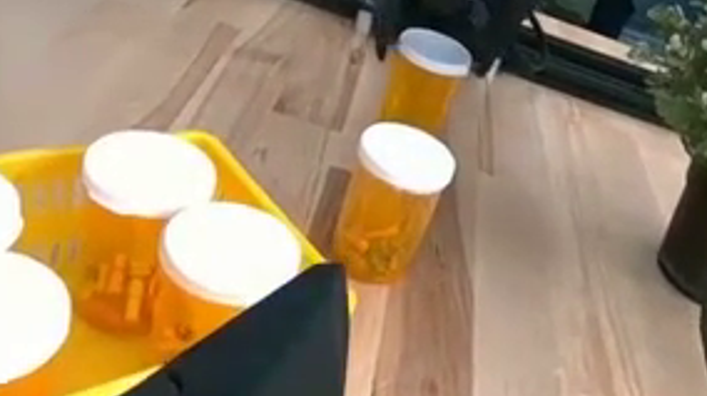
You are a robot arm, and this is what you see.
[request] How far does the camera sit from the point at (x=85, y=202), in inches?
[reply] Somewhere near 11.4 in.
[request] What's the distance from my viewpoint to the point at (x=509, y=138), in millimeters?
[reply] About 559 mm.
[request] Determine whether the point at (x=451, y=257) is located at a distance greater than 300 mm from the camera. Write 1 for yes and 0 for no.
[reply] 1
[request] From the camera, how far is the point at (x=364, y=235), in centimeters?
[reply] I'd say 38.0 cm.
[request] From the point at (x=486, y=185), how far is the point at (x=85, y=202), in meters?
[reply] Straight line: 0.270 m.
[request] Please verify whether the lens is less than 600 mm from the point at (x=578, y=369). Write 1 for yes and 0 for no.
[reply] 1
